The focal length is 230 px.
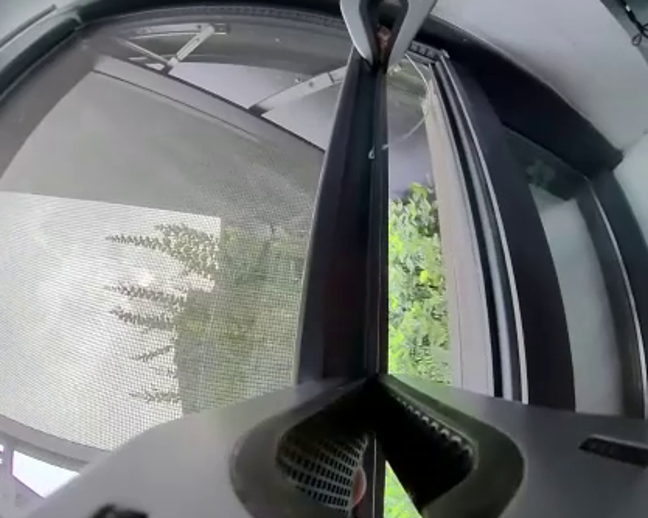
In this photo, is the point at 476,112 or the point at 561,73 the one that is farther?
the point at 561,73

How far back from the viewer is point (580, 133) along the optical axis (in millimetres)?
343

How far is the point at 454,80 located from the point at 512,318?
1.106 feet

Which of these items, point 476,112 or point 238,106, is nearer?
point 476,112

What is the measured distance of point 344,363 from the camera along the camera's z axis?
0.110m

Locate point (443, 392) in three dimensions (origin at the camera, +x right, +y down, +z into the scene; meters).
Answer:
(0.042, 0.051, 0.073)

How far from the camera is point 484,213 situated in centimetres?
17.4

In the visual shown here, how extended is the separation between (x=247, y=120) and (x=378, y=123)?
1.439 feet

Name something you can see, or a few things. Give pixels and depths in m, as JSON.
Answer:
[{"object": "bar", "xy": [348, 220], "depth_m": 0.132}]

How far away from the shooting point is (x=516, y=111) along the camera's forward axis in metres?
0.369

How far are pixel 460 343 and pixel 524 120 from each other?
0.557 meters

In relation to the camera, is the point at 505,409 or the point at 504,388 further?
the point at 504,388

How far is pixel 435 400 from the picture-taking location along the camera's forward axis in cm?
6.9

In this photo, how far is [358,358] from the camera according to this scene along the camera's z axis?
0.112 metres

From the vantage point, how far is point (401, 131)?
531 mm

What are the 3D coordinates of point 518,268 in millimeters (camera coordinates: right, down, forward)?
(148, 8, 142)

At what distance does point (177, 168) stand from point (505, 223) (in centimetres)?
55.9

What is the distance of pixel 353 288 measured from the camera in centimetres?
12.2
